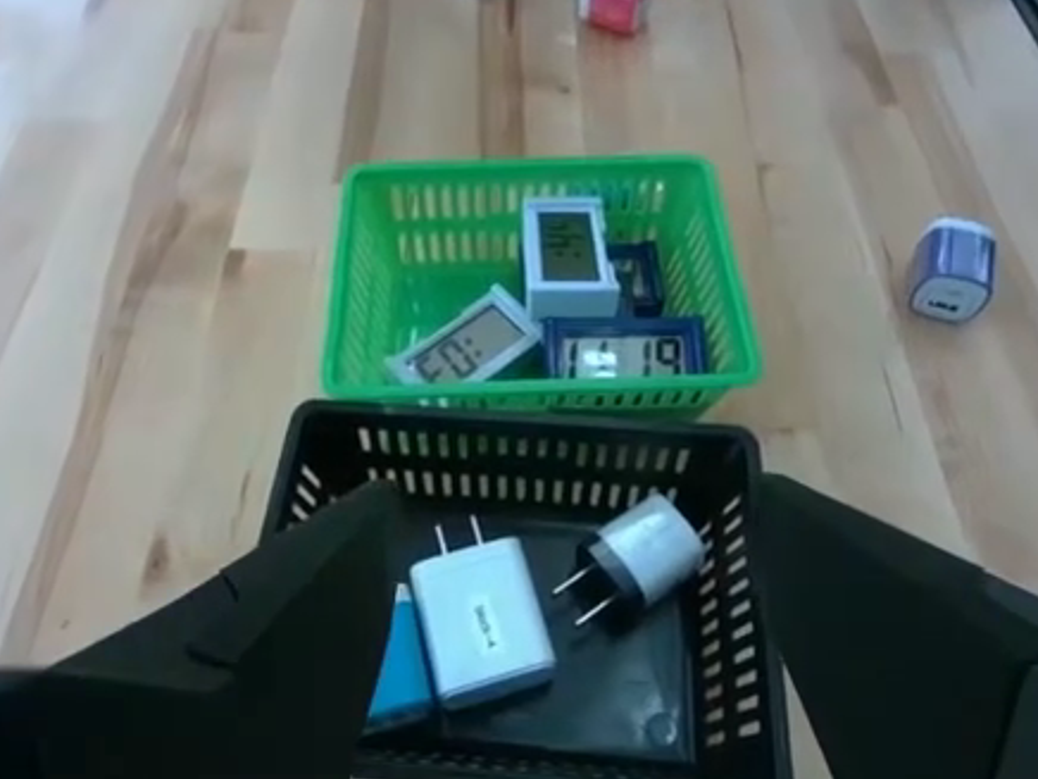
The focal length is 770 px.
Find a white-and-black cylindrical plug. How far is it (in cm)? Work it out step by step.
Location: (643, 553)
Edge pixels: (584, 599), (686, 521)
Size in the image = sqrt((686 - 584)^2 + (599 - 521)^2) = 128 px
Physical size: about 4.5 cm
Distance from the camera = focal length * physical size / size in the image = 770 * 4.5 / 128 = 27.1 cm
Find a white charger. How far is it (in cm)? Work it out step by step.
Location: (470, 582)
Edge pixels: (421, 626), (533, 593)
Size in the image = sqrt((533 - 421)^2 + (626 - 593)^2) = 117 px
Physical size: about 3.7 cm
Distance from the camera = focal length * physical size / size in the image = 770 * 3.7 / 117 = 24.4 cm
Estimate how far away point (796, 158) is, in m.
0.400
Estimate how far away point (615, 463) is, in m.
0.267
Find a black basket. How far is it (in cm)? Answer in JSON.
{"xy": [655, 718], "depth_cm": 25.3}
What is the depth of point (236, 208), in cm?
38.3
